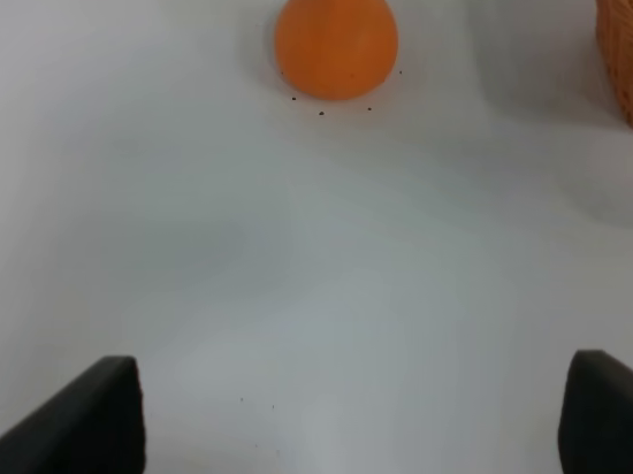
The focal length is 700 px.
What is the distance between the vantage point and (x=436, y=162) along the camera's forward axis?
1.518 ft

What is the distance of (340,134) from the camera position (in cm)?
47.7

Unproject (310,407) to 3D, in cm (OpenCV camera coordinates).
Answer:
(-0.3, 9.2, 37.7)

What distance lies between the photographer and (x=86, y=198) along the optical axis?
0.453 meters

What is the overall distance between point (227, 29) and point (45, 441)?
479 mm

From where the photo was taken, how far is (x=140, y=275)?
1.386 ft

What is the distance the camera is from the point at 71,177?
461 millimetres

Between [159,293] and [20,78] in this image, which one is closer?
[159,293]

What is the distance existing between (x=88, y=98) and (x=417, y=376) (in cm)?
30.0

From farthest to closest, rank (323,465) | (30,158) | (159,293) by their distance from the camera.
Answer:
(30,158) > (159,293) > (323,465)

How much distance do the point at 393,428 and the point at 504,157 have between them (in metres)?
0.200

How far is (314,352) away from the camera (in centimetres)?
39.4

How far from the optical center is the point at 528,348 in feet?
1.287

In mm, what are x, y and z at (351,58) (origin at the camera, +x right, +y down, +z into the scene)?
(23, -116, 450)

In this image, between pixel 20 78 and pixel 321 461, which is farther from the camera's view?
pixel 20 78

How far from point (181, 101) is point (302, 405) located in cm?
23.7

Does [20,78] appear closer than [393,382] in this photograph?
No

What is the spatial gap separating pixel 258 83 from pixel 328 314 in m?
0.190

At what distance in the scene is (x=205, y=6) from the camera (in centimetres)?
54.5

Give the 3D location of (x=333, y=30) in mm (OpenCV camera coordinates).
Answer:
(11, -131, 443)

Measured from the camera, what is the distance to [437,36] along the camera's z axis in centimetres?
52.4

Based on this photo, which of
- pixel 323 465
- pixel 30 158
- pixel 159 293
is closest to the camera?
pixel 323 465

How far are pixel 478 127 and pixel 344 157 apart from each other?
96 millimetres
